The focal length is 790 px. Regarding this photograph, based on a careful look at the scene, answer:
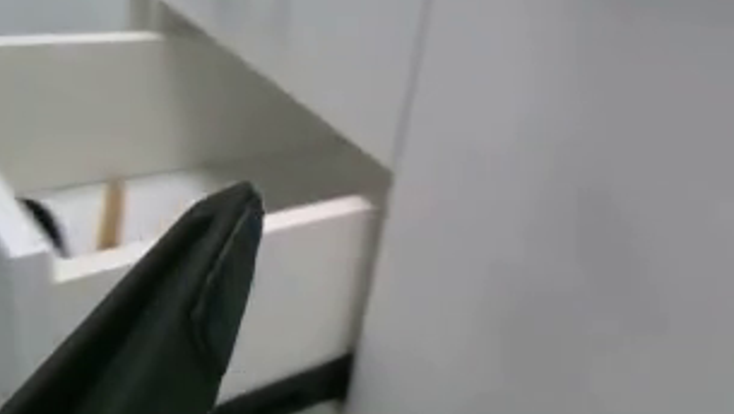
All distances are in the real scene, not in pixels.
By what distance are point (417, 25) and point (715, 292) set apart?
23.4 centimetres

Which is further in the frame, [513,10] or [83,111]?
[83,111]

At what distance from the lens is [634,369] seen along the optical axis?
362mm

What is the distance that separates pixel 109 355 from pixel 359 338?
19.65 inches

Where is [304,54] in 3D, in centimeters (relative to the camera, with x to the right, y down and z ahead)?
(-4.2, -10.7, 57.5)

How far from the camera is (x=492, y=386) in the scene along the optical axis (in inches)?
18.16

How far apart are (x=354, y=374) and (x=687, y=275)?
1.072 ft

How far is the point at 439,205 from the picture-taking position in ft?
1.544

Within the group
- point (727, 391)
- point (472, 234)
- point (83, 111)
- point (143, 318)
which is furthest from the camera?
point (83, 111)

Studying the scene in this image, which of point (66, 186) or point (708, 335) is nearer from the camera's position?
point (708, 335)

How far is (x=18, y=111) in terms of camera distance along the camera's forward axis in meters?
0.692

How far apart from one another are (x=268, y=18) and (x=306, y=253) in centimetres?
20.5

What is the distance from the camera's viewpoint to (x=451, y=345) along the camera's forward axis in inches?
19.16

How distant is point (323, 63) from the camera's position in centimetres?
55.5

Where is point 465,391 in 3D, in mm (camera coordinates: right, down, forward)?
(62, 115, 484)

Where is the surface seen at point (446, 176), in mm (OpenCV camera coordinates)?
(47, -17, 459)

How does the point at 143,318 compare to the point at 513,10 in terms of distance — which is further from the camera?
the point at 513,10

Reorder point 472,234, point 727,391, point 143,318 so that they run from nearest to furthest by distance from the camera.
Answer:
1. point 143,318
2. point 727,391
3. point 472,234

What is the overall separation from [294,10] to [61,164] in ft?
0.919

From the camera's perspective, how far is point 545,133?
38.4 cm

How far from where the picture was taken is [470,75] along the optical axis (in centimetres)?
42.5

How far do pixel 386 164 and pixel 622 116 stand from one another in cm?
19.9

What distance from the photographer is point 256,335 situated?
1.672 feet
